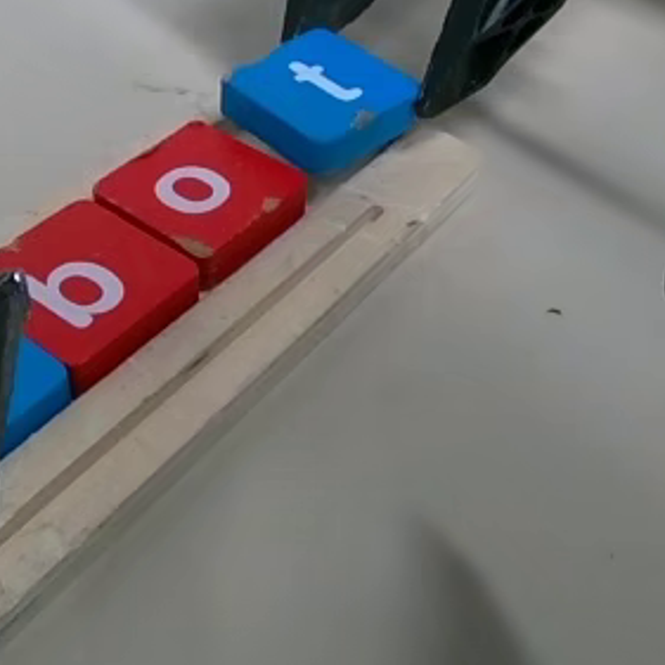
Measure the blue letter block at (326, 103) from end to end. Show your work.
Real size ≈ 3.2 cm
Opposite edges: (260, 59), (386, 143)
Apparent size = √((386 − 260)² + (143 − 59)²) = 151 px
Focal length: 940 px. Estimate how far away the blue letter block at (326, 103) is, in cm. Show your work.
Distance = focal length × real size / apparent size = 940 × 3.2 / 151 = 19.9 cm
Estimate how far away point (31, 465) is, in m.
0.13
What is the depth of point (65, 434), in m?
0.14
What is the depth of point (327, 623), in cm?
12.2
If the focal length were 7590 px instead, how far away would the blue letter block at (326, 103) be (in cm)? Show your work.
Distance = focal length × real size / apparent size = 7590 × 3.2 / 151 = 160.8 cm
